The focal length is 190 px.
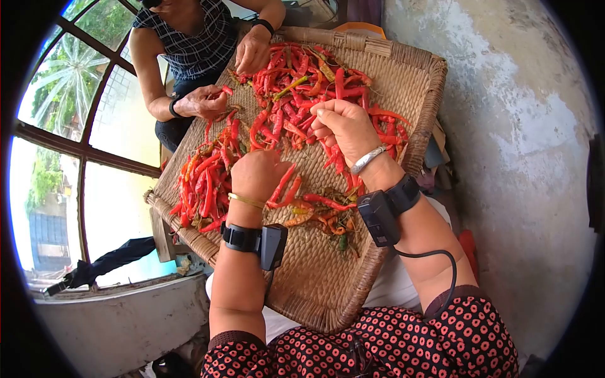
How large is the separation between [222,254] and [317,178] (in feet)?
0.786

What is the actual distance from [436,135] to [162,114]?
2.763 feet

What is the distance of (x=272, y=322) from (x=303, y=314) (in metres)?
0.188

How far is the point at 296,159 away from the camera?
0.416 m

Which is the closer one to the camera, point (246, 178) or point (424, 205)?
point (424, 205)

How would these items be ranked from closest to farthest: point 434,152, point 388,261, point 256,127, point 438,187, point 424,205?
point 424,205
point 388,261
point 256,127
point 434,152
point 438,187

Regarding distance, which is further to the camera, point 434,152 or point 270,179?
point 434,152

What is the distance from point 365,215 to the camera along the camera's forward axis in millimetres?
200

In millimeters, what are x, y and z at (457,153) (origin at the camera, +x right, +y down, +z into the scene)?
(523, -105, 517)

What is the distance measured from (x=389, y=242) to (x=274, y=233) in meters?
0.153

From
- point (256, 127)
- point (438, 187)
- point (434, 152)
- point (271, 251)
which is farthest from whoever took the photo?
point (438, 187)

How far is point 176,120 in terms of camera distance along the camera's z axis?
0.466 m

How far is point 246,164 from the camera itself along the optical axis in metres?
0.294

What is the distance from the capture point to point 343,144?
0.754 feet

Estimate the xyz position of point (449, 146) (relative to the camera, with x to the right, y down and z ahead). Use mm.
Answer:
(516, -135, 555)

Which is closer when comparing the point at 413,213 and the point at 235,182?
the point at 413,213

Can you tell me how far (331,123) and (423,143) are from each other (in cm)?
16.2

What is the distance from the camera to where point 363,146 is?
0.217 meters

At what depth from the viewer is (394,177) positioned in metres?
0.216

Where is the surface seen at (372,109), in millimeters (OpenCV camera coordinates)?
(145, -162, 387)

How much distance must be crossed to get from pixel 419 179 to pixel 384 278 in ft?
1.124

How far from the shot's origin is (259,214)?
0.276 m

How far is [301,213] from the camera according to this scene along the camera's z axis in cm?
38.9
